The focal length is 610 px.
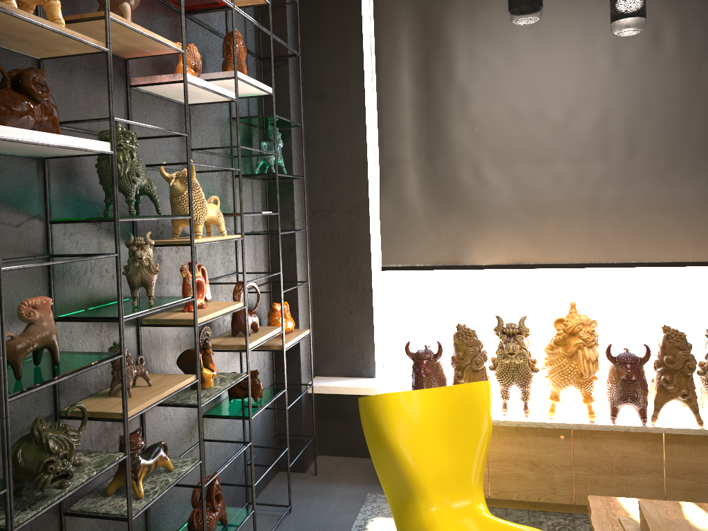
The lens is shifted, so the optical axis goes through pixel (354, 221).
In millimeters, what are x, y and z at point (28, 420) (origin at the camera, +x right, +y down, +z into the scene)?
(-1054, 644, 1981)

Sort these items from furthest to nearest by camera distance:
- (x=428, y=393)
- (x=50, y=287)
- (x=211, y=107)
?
(x=211, y=107) > (x=428, y=393) > (x=50, y=287)

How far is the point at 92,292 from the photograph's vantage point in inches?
90.8

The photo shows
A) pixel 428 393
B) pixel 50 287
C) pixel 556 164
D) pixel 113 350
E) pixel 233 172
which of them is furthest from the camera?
pixel 556 164

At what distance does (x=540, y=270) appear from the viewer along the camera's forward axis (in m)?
4.20

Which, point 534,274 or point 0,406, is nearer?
point 0,406

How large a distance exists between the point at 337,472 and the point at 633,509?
74.3 inches

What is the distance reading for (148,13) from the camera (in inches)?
108

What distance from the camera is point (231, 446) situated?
3408 mm

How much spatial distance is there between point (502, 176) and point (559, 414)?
1.49 metres

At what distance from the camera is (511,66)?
3.94 m

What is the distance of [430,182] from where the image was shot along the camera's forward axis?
410cm

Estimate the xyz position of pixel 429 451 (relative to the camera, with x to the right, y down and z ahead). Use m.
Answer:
(0.34, 1.05, 2.78)

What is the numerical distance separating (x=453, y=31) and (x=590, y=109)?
3.29ft

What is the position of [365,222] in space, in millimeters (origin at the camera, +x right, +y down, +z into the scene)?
(78, 8, 4202)

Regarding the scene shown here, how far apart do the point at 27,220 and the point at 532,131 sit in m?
2.99

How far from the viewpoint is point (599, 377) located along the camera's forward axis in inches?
158

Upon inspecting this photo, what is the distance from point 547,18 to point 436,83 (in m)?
0.80

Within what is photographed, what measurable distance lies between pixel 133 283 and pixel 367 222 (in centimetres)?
216

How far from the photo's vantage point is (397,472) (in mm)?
2720

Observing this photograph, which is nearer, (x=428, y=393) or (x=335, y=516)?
(x=428, y=393)

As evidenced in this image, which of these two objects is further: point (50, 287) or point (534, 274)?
point (534, 274)

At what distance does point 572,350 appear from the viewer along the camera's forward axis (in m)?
3.22
